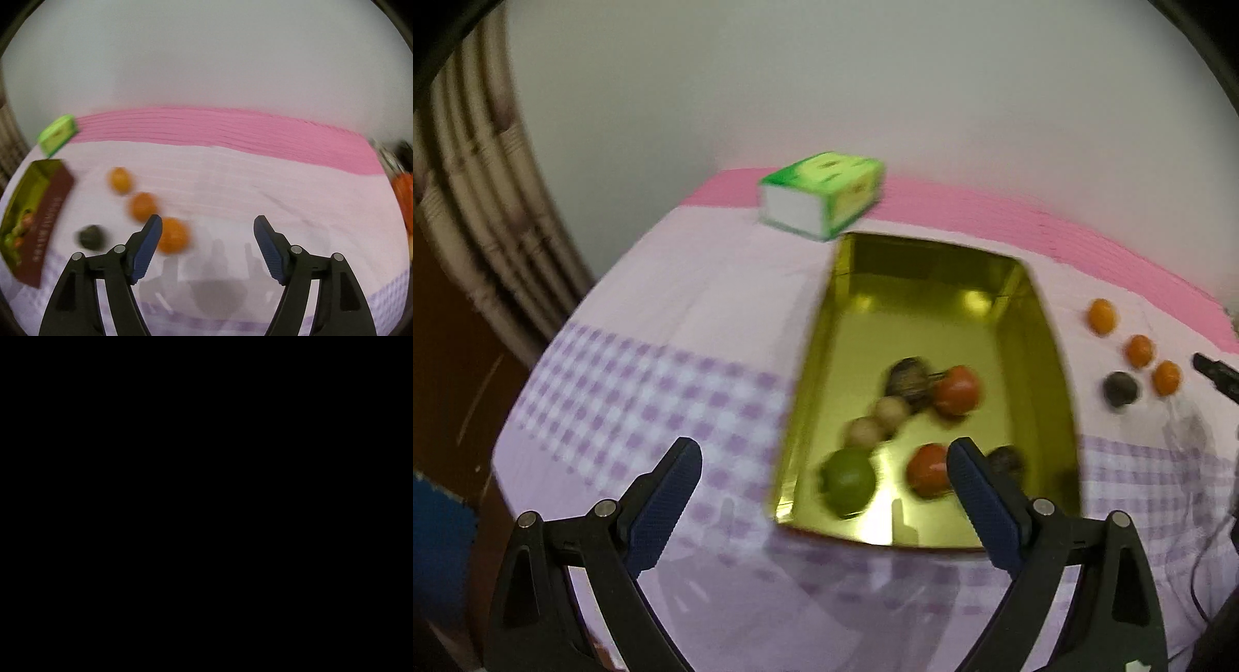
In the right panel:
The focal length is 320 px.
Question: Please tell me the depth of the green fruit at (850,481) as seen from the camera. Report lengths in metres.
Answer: The camera is 0.156 m from the green fruit at (850,481).

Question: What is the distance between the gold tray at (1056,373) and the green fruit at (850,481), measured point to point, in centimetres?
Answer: Roughly 16.0 cm in a straight line.

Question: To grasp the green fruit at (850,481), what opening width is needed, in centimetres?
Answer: Looks like 3.2 cm.

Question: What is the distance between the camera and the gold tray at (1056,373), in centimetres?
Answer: About 18.0 cm from the camera.

